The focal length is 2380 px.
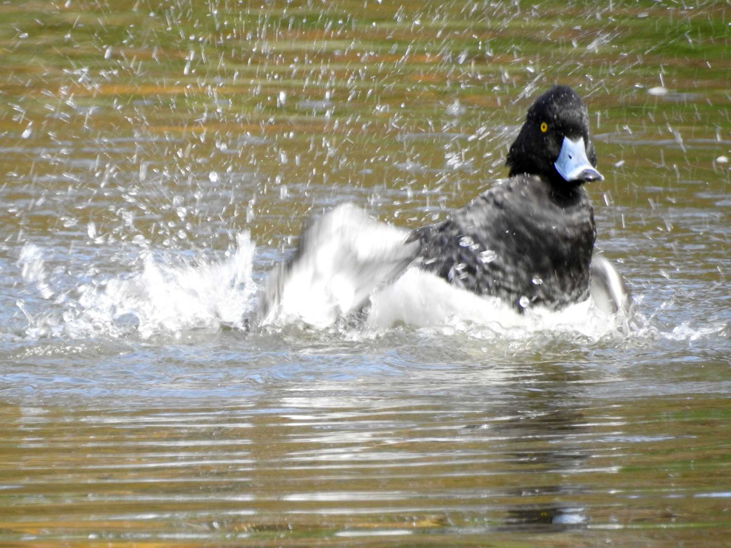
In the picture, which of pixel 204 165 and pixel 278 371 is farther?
pixel 204 165

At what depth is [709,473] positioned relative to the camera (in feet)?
19.1

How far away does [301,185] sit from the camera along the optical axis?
1612 centimetres

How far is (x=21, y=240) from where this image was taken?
13.8 metres

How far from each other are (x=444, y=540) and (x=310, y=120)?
44.8ft

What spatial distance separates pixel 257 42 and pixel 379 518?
686 inches

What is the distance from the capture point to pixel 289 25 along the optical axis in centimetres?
2253

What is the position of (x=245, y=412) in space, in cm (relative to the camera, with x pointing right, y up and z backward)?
(-36, -42, -721)

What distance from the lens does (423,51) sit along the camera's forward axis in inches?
855

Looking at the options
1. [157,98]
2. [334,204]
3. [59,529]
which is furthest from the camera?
[157,98]

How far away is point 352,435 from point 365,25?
15905 millimetres

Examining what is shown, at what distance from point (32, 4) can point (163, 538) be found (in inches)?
733

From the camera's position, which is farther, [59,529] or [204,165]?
[204,165]

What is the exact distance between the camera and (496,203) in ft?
32.3

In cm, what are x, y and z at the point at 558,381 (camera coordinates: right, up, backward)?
(66, -37, -816)

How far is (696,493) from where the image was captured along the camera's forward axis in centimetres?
554

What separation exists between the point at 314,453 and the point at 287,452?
0.08 m

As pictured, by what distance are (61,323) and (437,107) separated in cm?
931

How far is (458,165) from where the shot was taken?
16.6m

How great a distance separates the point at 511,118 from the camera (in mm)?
17984

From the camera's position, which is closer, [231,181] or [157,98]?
[231,181]

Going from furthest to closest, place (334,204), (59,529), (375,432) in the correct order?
1. (334,204)
2. (375,432)
3. (59,529)

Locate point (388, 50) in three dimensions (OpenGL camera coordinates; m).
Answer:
(0.21, 2.02, -21.55)
